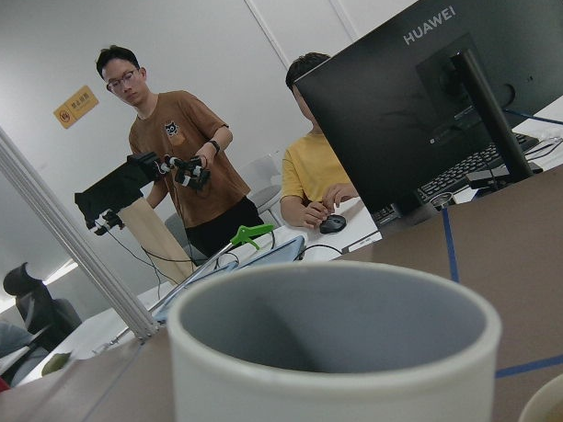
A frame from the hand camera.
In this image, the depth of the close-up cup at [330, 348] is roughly 15 cm.
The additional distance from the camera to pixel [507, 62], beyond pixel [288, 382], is 75 cm.
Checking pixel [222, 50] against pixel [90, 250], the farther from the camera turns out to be pixel [222, 50].
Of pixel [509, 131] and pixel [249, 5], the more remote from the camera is pixel [249, 5].
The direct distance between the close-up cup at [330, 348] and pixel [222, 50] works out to 277 cm.
